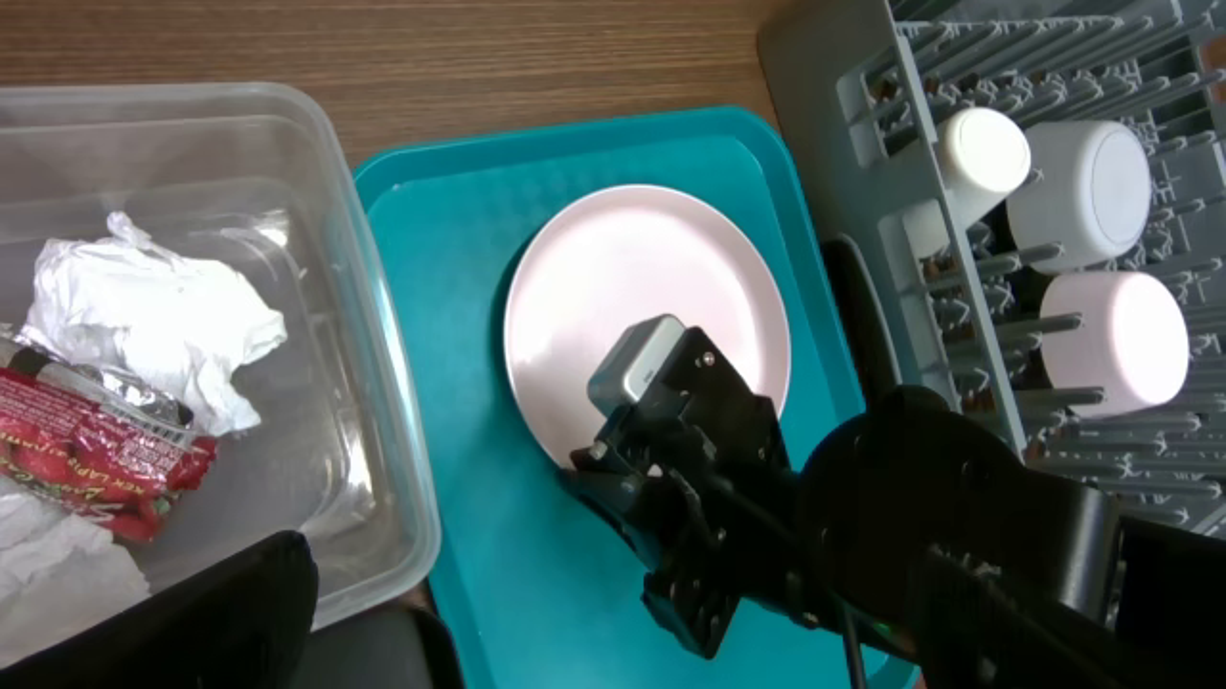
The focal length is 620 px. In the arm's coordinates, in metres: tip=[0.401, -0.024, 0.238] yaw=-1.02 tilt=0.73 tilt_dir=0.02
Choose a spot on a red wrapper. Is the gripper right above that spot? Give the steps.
Red wrapper: at (87, 450)
Where the gripper would land: (447, 496)
Error right in the image: about -0.123 m
Error up in the image: about 0.014 m
Image right, in the arm's axes = (cos(yaw), sin(yaw)) = (cos(-1.02), sin(-1.02)) = (0.523, -0.852)
Image up, in the arm's axes = (-sin(yaw), cos(yaw)) = (0.852, 0.523)
Move = error right * image right + error up * image up = -0.123 * (0.523, -0.852) + 0.014 * (0.852, 0.523) = (-0.052, 0.112) m
Target = tip + move = (0.401, -0.024) + (-0.052, 0.112) = (0.349, 0.088) m
Length of the move = sqrt((-0.052)^2 + 0.112^2) = 0.123 m
Lined up (within 0.02 m)? 0.123 >= 0.02, so no
